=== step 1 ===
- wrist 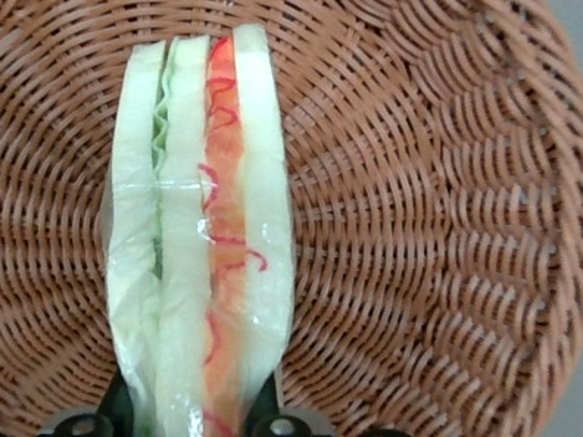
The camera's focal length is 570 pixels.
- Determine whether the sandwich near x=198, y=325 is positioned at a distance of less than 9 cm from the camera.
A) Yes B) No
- B)
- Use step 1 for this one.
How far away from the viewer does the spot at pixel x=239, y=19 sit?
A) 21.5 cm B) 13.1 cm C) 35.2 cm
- A)
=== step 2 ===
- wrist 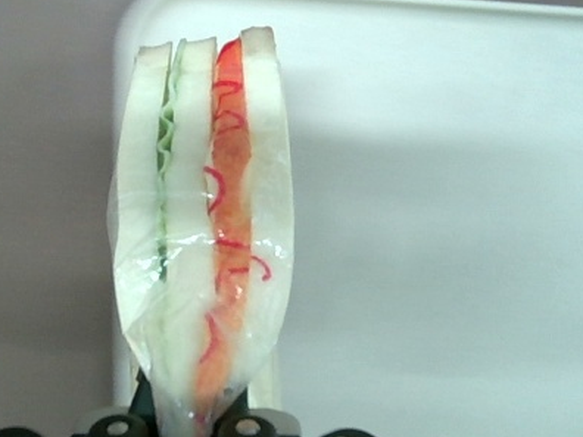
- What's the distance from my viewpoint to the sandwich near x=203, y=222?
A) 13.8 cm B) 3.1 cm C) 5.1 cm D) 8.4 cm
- A)
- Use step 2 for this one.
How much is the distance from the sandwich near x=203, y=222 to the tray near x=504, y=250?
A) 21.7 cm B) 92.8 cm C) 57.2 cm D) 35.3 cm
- A)
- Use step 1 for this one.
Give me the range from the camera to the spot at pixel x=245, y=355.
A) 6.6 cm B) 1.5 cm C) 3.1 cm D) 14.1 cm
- D)
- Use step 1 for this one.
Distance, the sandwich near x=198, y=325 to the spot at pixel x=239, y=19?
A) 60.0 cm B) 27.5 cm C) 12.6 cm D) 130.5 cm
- C)
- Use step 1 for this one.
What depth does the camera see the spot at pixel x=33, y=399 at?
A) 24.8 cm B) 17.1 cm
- A)
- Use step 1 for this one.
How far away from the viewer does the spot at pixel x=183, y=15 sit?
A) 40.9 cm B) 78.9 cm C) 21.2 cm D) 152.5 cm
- C)
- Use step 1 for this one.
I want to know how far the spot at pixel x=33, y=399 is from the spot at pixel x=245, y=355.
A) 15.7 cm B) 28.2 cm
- A)
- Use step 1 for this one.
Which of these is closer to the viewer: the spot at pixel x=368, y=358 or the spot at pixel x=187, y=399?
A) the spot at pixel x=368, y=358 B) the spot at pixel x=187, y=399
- B)
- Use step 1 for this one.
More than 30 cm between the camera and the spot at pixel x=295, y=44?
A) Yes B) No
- B)
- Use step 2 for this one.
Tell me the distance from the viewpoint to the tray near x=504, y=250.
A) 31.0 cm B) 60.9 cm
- A)
